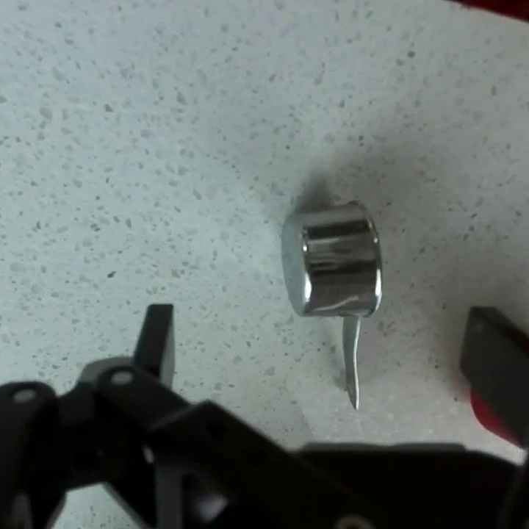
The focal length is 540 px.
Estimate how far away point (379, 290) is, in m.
0.227
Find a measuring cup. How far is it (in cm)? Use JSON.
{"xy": [334, 261], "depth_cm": 22.3}
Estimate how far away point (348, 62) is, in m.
0.244
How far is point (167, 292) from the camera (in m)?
0.262
